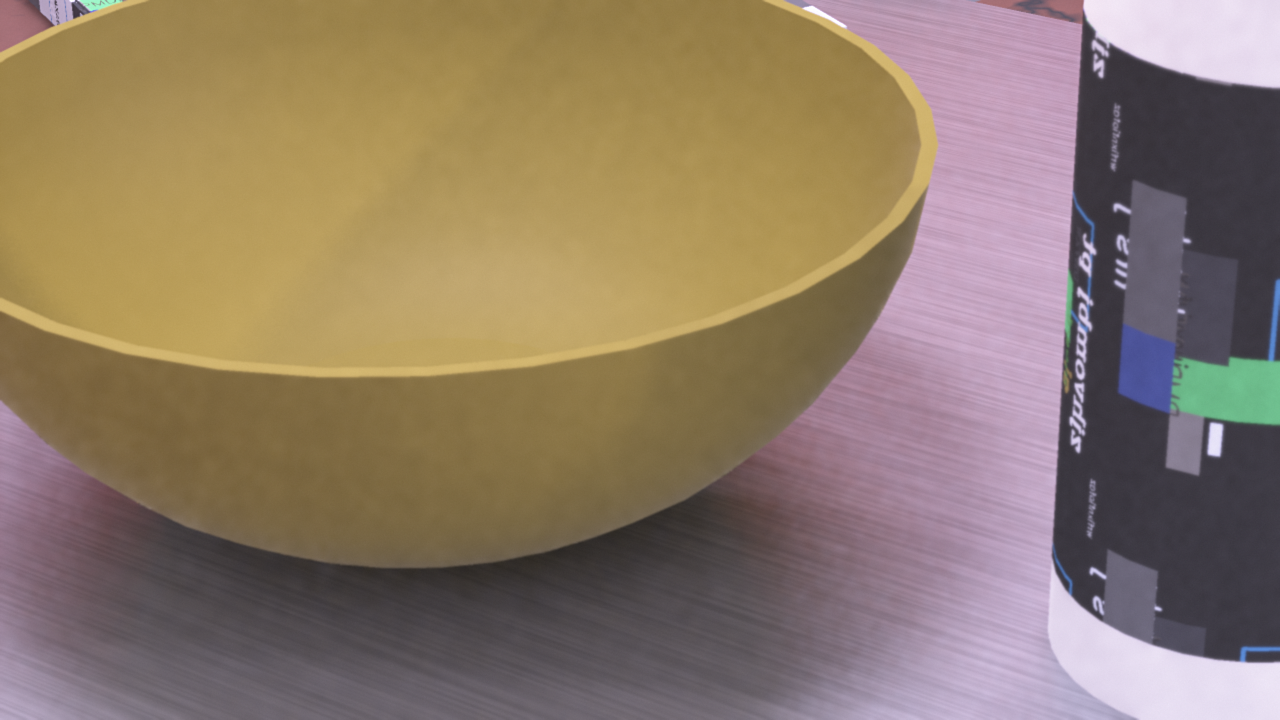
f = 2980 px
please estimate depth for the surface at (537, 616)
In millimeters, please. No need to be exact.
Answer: 515
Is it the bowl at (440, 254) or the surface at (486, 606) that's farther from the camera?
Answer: bowl at (440, 254)
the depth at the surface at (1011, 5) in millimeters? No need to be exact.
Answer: 774
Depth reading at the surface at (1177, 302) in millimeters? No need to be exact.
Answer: 449
